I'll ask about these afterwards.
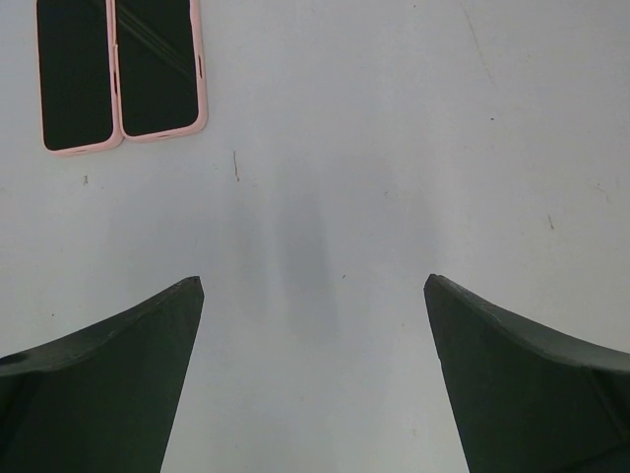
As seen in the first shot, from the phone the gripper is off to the right.
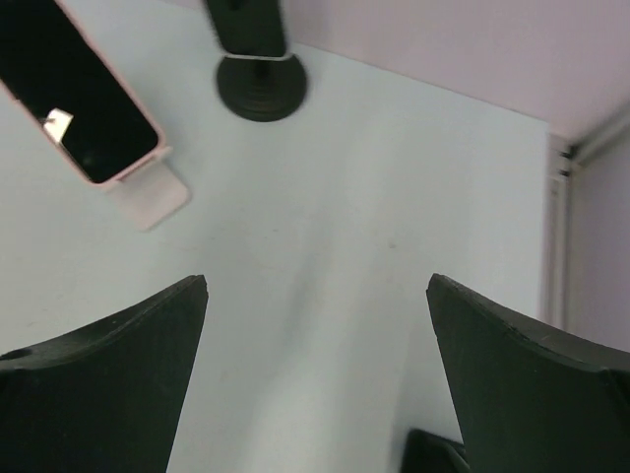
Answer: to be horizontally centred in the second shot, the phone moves right.
